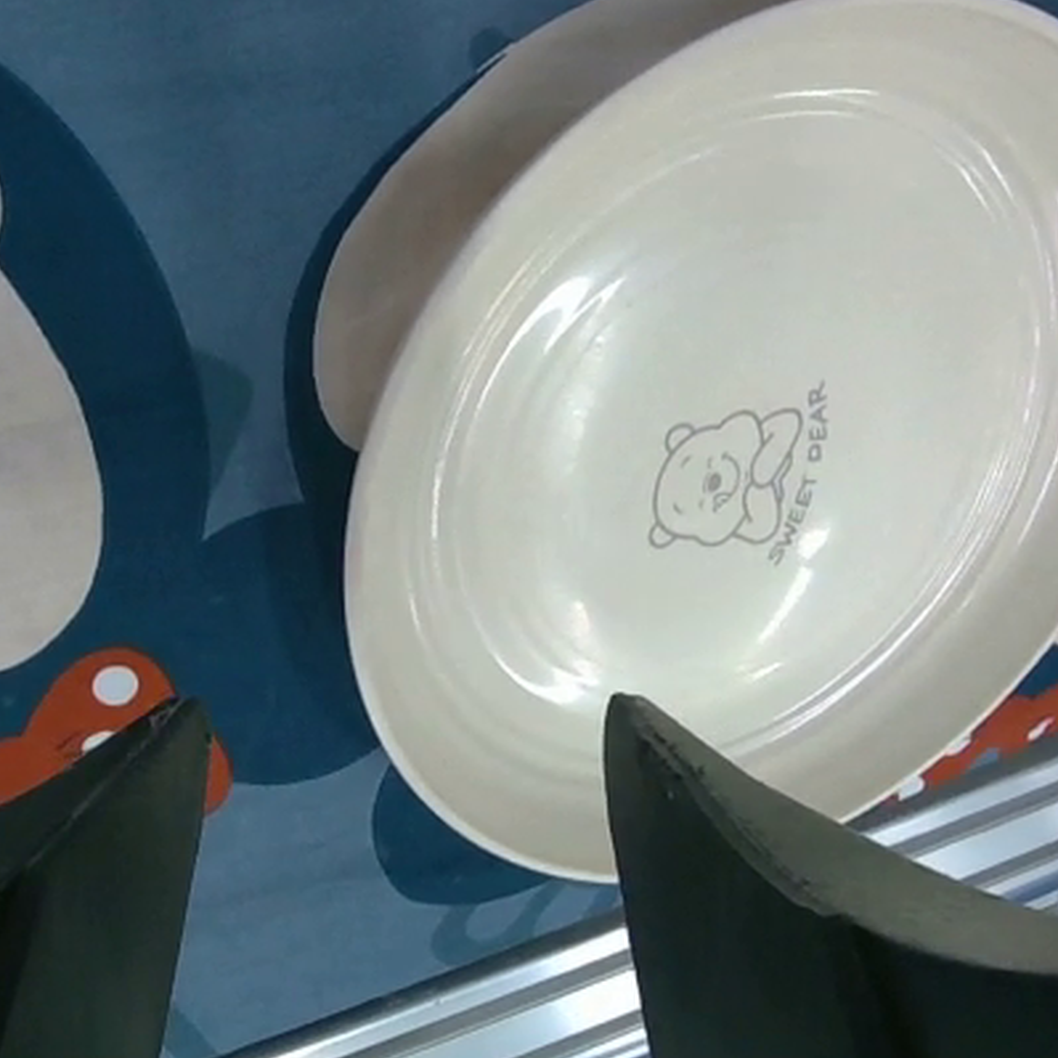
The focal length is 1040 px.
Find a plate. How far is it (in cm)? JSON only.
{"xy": [772, 409], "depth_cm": 23.1}
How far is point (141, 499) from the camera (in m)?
0.199
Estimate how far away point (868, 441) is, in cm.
24.3
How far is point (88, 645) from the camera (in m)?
0.210
